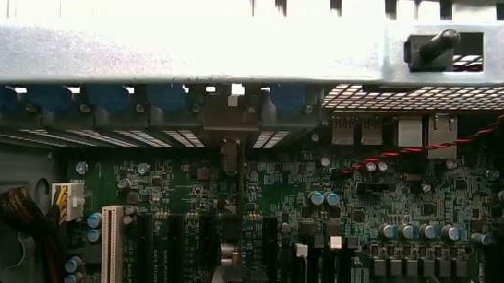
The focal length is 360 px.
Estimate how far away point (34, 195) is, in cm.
21.8
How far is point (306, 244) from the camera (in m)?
0.220
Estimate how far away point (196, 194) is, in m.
0.240
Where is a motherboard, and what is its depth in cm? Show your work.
Position in the image: (386, 239)
Edge pixels: (65, 235), (487, 247)
Span in the image = √((487 - 65)² + (247 - 235)²) = 422 px
Actual span ≈ 27.7 cm
Distance = focal length · actual span / span in the image = 360 · 27.7 / 422 = 23.6 cm
